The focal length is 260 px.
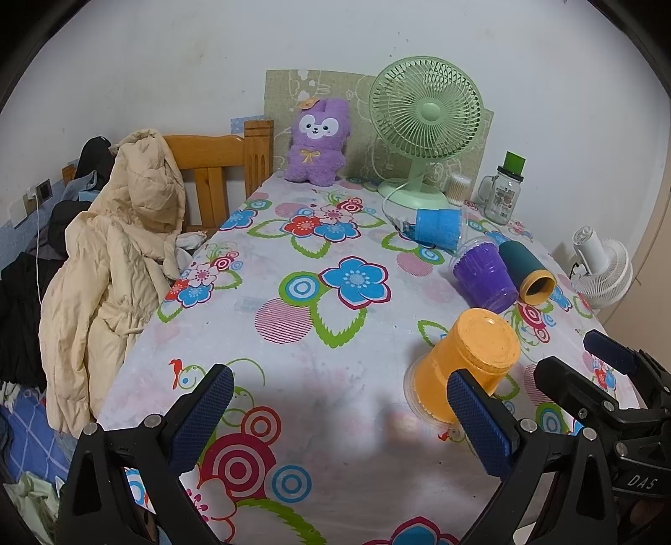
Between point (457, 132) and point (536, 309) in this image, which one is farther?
point (457, 132)

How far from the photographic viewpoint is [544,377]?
94 mm

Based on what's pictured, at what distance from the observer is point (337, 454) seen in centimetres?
15.8

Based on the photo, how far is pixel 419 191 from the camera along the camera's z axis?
54.6 cm

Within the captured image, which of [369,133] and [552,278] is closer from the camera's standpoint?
[552,278]

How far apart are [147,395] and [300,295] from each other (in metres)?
0.188

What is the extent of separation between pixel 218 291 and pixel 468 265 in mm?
294

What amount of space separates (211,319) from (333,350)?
126 mm

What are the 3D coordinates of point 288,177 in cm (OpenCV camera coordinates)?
(-11.6, -27.2, 56.1)

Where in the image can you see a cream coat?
[113, 268]

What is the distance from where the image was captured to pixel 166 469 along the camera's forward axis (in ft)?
0.147

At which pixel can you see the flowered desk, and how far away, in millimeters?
(294, 336), 236 millimeters

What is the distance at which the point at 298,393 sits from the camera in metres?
0.193

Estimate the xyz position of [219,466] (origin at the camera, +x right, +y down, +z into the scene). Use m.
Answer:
(-0.084, 0.122, 0.137)

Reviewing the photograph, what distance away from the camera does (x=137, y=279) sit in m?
0.308

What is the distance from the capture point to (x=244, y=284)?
0.283 m

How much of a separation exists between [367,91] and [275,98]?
23.2cm

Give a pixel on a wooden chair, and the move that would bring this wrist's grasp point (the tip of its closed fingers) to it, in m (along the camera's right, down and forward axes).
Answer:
(214,164), offset (-0.334, -0.384, 0.449)

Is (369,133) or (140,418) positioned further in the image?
(369,133)

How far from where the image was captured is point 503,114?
46.5 cm
